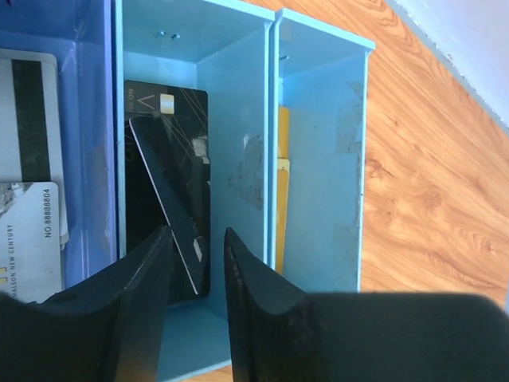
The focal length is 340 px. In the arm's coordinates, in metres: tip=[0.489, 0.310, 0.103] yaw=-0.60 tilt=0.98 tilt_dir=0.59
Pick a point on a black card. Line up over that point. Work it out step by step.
Black card: pixel (173, 200)
Spot straight below the gripper: (150, 224)
Gap right in the image ≈ 0.012 m
Gap up in the image ≈ 0.014 m
Image right, in the arm's axes = (cos(yaw), sin(yaw)) = (cos(-0.60), sin(-0.60)) = (0.825, -0.565)
Image up, in the arm's axes = (-sin(yaw), cos(yaw)) = (0.565, 0.825)
Move = gap right × image right + gap up × image up = 0.012 × (0.825, -0.565) + 0.014 × (0.565, 0.825) = (0.018, 0.005) m
Goal = tip + move = (0.489, 0.310) + (0.018, 0.005) = (0.507, 0.315) m
Length of the move = √(0.018² + 0.005²) = 0.019 m
Already lined up (within 0.02 m)? 0.019 < 0.02, so yes
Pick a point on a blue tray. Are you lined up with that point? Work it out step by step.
Blue tray: pixel (236, 104)
Spot straight below the gripper: (150, 224)
Gap right in the image ≈ 0.039 m
Gap up in the image ≈ 0.068 m
Image right, in the arm's axes = (cos(yaw), sin(yaw)) = (cos(-0.60), sin(-0.60)) = (0.825, -0.565)
Image up, in the arm's axes = (-sin(yaw), cos(yaw)) = (0.565, 0.825)
Move = gap right × image right + gap up × image up = 0.039 × (0.825, -0.565) + 0.068 × (0.565, 0.825) = (0.071, 0.034) m
Goal = tip + move = (0.489, 0.310) + (0.071, 0.034) = (0.560, 0.344) m
Length of the move = √(0.071² + 0.034²) = 0.079 m
Lined up (within 0.02 m)? 0.079 ≥ 0.02, so no
